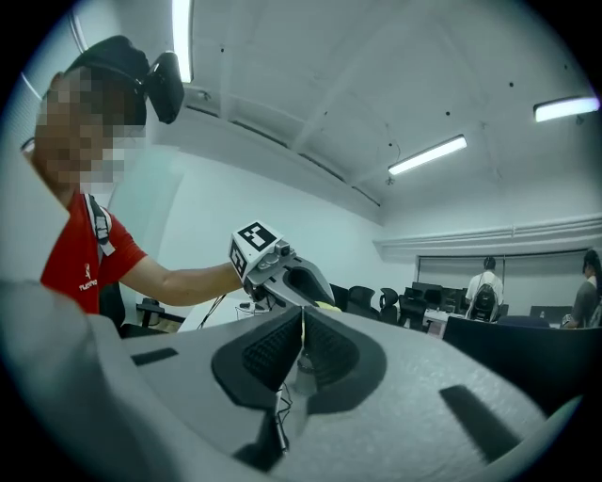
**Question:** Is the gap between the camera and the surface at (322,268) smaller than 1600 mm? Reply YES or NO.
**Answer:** NO.

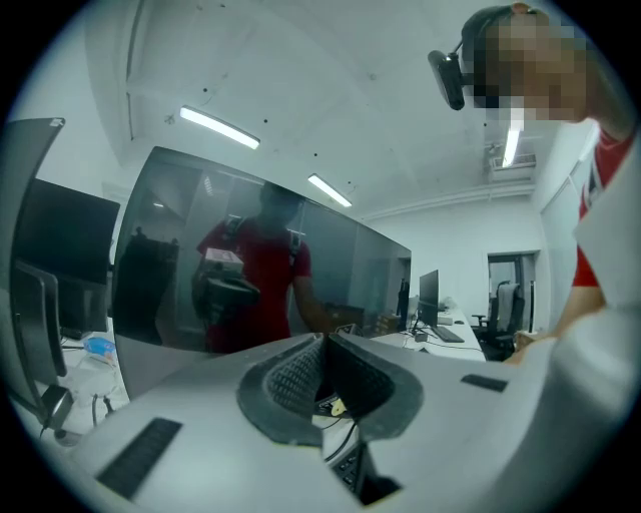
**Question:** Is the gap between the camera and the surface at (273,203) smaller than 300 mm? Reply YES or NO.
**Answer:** YES.

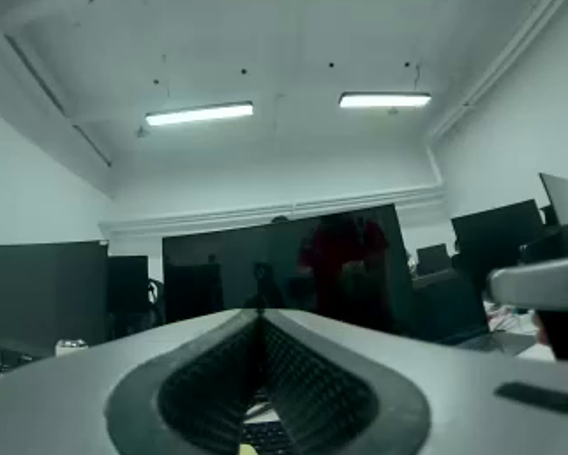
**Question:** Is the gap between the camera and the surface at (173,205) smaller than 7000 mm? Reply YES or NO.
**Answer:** YES.

